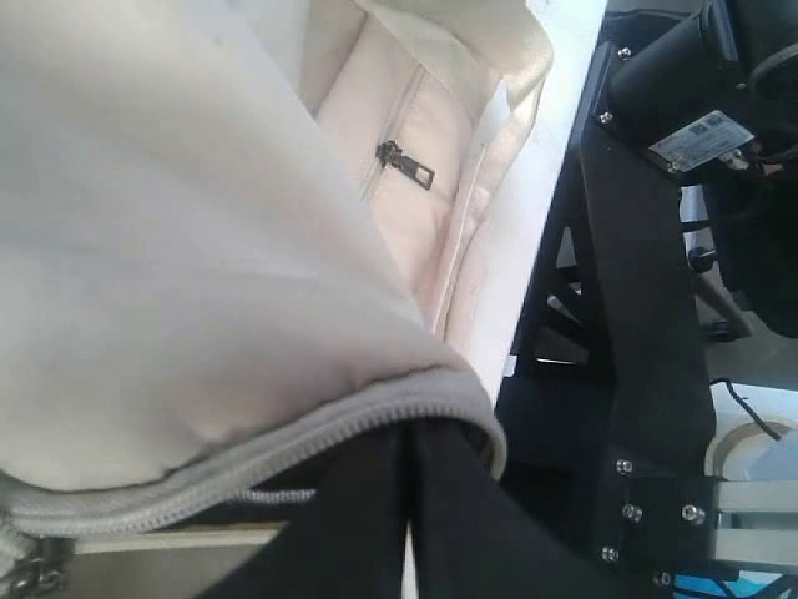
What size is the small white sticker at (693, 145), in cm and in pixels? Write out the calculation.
Physical size ≈ 6.5 cm
Endpoints: (659, 165), (737, 122)
Apparent size = sqrt((737 - 659)^2 + (165 - 122)^2) = 89 px
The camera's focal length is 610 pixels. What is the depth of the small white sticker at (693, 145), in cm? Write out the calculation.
Depth = focal length * physical size / apparent size = 610 * 6.5 / 89 = 44.6 cm
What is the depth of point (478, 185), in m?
0.319
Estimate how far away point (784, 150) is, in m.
0.484
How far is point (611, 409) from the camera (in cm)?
52.7
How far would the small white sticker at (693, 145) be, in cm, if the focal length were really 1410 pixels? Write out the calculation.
Depth = focal length * physical size / apparent size = 1410 * 6.5 / 89 = 103.0 cm
